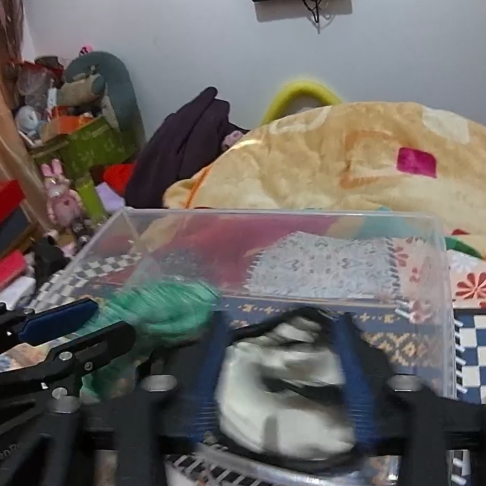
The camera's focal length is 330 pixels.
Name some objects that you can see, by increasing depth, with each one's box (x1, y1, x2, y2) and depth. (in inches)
- clear plastic box: [34, 208, 455, 397], 8.7 in
- dark purple jacket: [124, 87, 244, 208], 32.2 in
- pink bunny toy: [41, 158, 83, 229], 36.5 in
- green storage box: [31, 116, 135, 182], 54.6 in

